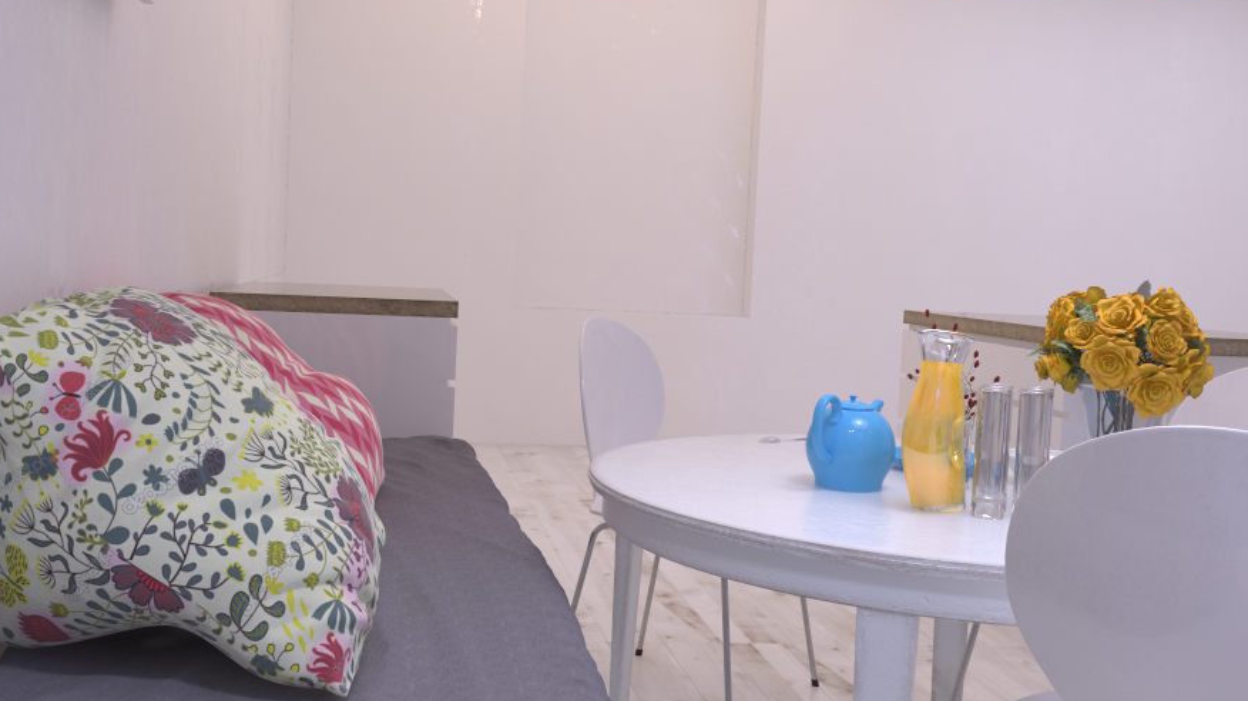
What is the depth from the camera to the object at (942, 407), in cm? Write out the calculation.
Edge pixels: (941, 329), (936, 511)
Real size across the view: about 29.6 cm
Size in the image = sqrt((941 - 936)^2 + (511 - 329)^2) = 182 px
Focal length: about 1260 px
Depth = focal length * real size / size in the image = 1260 * 29.6 / 182 = 204.9 cm
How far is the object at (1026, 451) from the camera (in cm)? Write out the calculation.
Edge pixels: (1010, 386), (1001, 519)
Real size across the view: about 19.4 cm
Size in the image = sqrt((1010 - 1001)^2 + (519 - 386)^2) = 133 px
Depth = focal length * real size / size in the image = 1260 * 19.4 / 133 = 183.8 cm
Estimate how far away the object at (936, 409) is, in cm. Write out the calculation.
Edge pixels: (940, 329), (931, 511)
Real size across the view: about 26.7 cm
Size in the image = sqrt((940 - 931)^2 + (511 - 329)^2) = 182 px
Depth = focal length * real size / size in the image = 1260 * 26.7 / 182 = 184.8 cm
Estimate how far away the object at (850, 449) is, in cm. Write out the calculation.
Edge pixels: (852, 396), (851, 491)
Real size across the view: about 15.2 cm
Size in the image = sqrt((852 - 851)^2 + (491 - 396)^2) = 95 px
Depth = focal length * real size / size in the image = 1260 * 15.2 / 95 = 201.6 cm
